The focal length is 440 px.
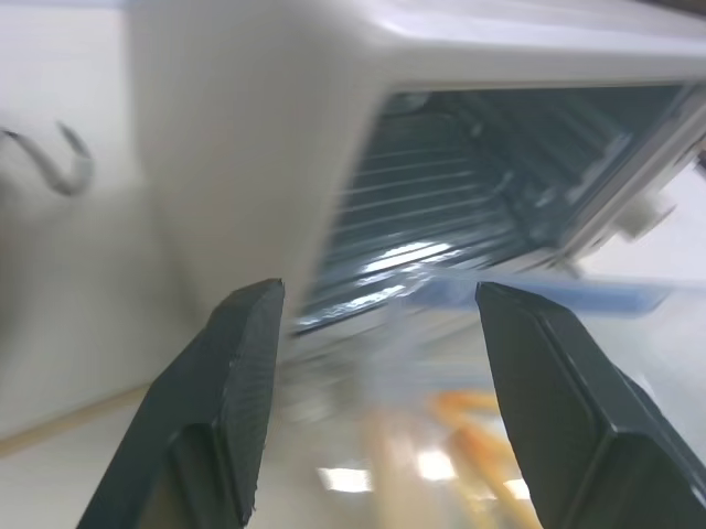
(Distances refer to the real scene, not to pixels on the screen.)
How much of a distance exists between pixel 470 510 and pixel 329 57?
213mm

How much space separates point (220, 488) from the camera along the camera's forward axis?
64mm

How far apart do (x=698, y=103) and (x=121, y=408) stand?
364 mm

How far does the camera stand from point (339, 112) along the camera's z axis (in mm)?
110

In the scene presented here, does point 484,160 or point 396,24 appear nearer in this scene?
point 396,24

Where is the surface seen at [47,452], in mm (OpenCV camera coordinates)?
(-139, 85, 195)

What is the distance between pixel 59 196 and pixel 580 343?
30.8cm

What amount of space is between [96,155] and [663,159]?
1.244ft

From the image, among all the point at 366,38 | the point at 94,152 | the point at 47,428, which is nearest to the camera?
the point at 366,38

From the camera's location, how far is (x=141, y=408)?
62 mm

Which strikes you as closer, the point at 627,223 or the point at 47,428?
the point at 47,428

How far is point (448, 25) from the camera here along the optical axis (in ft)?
0.363

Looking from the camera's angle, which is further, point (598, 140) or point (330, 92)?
point (598, 140)

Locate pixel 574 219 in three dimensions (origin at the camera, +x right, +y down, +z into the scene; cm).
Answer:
(17.6, -3.7, 34.3)

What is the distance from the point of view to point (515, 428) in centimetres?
8.1

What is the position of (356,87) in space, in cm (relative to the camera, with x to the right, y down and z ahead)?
(0.1, -4.4, 10.5)

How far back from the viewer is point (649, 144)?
0.931ft

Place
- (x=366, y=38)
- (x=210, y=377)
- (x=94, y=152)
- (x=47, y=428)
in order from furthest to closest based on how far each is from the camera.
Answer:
(x=94, y=152), (x=47, y=428), (x=366, y=38), (x=210, y=377)

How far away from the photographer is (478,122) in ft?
1.291

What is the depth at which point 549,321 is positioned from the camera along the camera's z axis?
0.074m

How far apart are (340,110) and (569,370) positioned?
80 mm

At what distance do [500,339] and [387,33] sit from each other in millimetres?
73

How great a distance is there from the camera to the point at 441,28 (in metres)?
0.108
